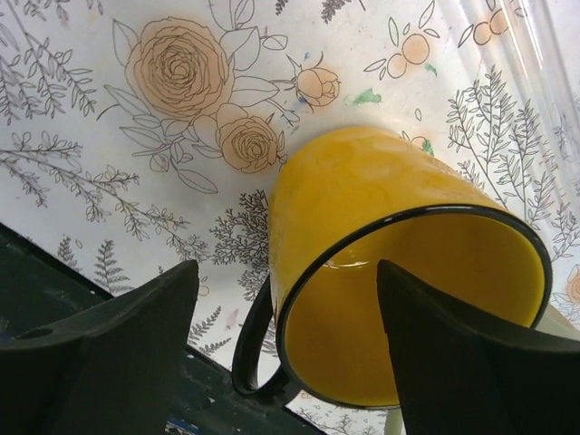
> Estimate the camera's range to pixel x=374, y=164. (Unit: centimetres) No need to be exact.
12 cm
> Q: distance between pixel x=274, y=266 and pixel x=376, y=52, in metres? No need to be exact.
0.10 m
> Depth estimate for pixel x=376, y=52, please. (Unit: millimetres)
148 mm
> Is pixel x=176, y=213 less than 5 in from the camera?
No
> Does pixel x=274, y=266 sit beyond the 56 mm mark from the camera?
Yes
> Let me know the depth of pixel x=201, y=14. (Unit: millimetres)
134 mm
